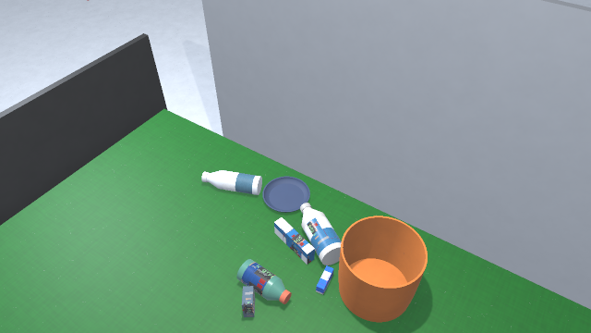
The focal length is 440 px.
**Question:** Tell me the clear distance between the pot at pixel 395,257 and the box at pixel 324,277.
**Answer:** Approximately 16 mm

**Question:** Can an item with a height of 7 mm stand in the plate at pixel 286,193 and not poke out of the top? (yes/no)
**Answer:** Yes

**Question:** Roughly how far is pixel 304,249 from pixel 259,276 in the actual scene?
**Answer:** Approximately 132 mm

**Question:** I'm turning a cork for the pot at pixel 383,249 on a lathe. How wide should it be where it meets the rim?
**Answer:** Approximately 175 mm

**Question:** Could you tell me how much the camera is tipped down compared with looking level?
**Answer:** Approximately 45°

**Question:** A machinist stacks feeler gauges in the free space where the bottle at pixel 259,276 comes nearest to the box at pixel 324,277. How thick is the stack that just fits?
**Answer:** Approximately 61 mm

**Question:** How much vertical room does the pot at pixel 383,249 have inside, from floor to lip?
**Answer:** Approximately 157 mm

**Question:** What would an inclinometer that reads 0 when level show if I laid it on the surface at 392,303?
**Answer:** Approximately 88°

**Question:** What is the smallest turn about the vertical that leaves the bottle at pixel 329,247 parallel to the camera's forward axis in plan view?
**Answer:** Approximately 24°

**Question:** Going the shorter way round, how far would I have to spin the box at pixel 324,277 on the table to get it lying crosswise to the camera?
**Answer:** Approximately 64°

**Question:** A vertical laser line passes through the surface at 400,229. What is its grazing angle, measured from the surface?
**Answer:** Approximately 0°

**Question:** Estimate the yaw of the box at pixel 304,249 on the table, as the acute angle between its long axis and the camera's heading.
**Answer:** Approximately 40°

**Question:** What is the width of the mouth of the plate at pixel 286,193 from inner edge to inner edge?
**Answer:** Approximately 127 mm

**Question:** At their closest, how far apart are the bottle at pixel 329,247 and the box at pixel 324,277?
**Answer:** Approximately 12 mm

